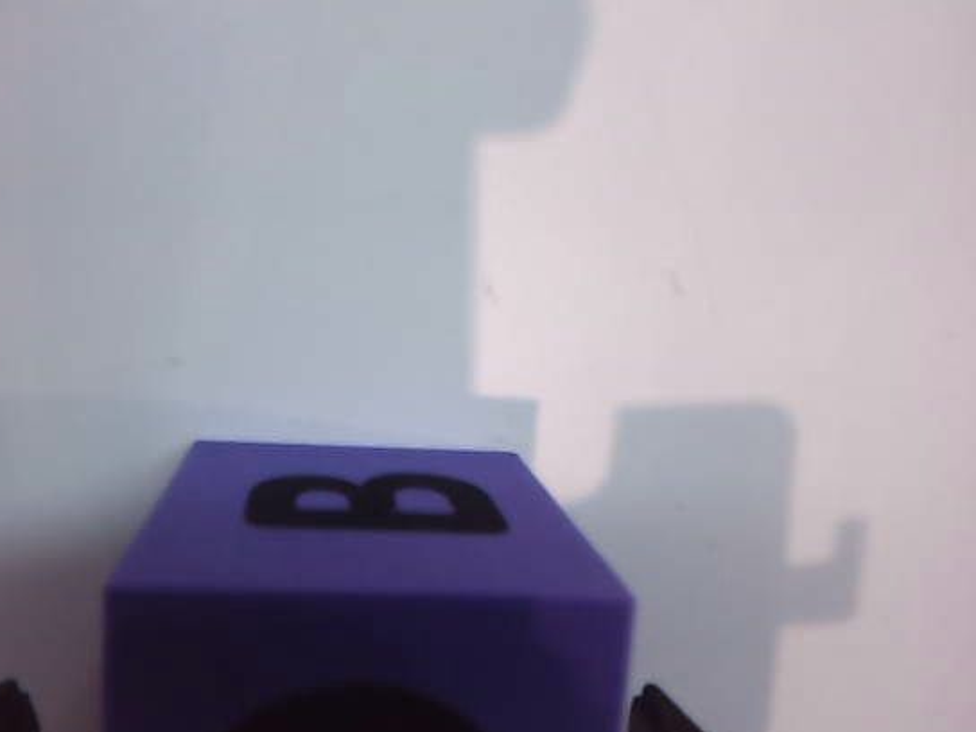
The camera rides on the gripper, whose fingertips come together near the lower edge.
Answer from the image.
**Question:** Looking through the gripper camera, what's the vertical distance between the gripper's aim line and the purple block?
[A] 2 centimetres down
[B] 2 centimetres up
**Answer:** B

